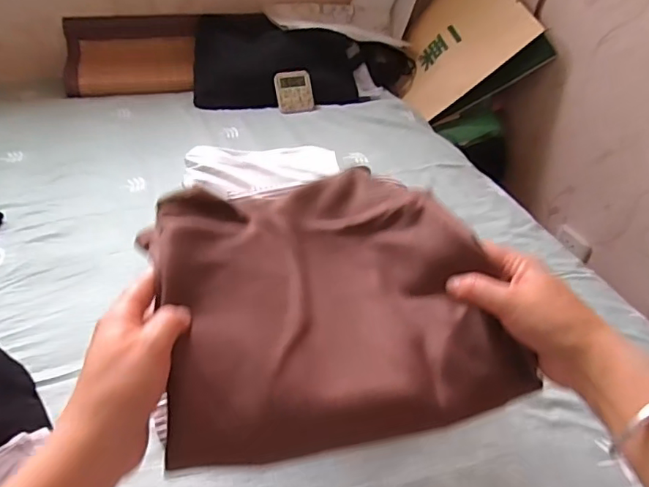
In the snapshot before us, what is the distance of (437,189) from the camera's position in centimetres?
85.5

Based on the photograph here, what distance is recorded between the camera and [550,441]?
498 mm

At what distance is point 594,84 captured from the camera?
1.02 m

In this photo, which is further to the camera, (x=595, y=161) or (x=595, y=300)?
(x=595, y=161)

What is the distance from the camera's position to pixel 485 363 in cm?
38.2

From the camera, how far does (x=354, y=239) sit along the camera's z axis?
0.46m

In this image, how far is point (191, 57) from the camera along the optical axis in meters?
1.20

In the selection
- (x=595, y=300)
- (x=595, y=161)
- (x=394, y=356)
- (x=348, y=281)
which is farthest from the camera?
(x=595, y=161)

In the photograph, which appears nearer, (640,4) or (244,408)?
(244,408)

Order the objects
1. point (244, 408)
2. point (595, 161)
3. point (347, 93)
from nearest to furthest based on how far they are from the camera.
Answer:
point (244, 408)
point (595, 161)
point (347, 93)

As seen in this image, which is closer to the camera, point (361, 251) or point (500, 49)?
point (361, 251)

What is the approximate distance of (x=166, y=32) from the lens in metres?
1.26

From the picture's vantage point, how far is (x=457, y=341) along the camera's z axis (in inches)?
15.25

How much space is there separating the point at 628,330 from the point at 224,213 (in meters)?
0.50

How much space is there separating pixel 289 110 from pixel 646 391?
899 mm

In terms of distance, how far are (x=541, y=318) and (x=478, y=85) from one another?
0.85 meters

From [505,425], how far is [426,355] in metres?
0.19

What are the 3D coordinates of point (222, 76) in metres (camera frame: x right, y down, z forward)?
(-0.220, -0.356, 1.136)

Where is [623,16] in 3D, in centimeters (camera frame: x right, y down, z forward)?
(51.4, -38.9, 95.2)

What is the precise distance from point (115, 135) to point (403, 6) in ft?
2.53

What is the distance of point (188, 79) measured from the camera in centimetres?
116.3

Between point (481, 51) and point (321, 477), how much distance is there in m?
0.97

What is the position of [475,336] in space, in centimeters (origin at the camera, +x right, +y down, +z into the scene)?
(11.0, 6.8, 38.7)
